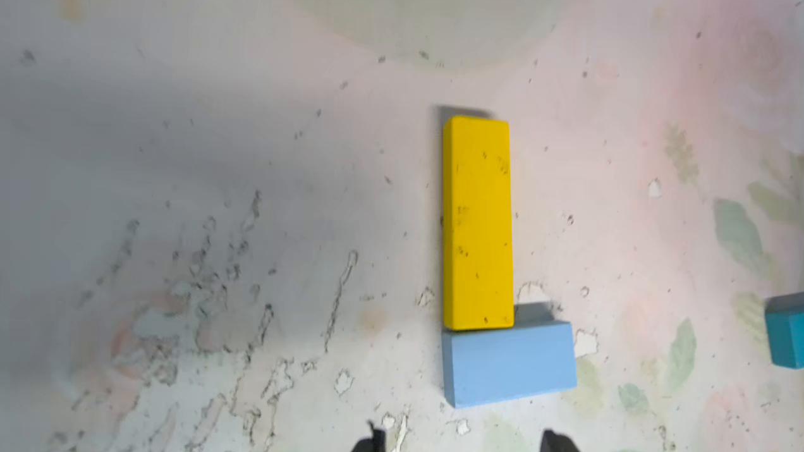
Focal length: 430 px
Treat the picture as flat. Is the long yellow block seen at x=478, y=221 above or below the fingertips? In the picture, the long yellow block seen at x=478, y=221 is above the fingertips.
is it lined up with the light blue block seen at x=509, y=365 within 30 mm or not No
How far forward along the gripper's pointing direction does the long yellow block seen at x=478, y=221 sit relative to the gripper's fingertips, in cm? 10.3 cm from the fingertips.
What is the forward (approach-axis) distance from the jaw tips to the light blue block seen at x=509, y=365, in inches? 2.8 in forward.
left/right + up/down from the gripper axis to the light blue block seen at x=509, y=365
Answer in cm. Move 1.9 cm right and 5.9 cm down.
